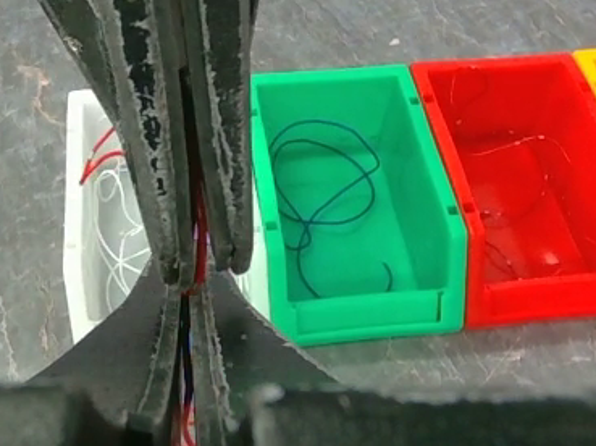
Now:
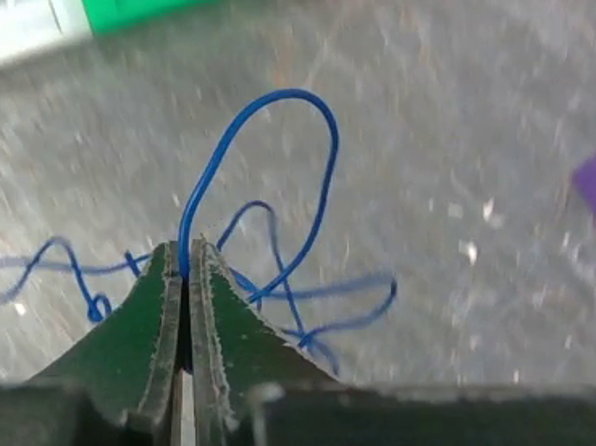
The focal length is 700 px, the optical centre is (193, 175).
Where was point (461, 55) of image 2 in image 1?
out of view
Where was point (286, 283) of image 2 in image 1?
out of view
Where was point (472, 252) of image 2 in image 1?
out of view
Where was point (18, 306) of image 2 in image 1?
out of view
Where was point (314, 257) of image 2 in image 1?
out of view
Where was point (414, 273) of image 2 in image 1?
out of view
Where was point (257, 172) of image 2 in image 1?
out of view
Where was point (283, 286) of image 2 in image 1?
out of view
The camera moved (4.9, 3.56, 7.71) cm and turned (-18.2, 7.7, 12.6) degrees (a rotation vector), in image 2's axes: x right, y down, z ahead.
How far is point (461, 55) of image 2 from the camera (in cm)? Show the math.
Match in image 1: out of view, so can't triangulate
Depth ≈ 39.6 cm
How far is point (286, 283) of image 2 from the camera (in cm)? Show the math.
Match in image 1: out of view, so can't triangulate
Depth ≈ 35.9 cm
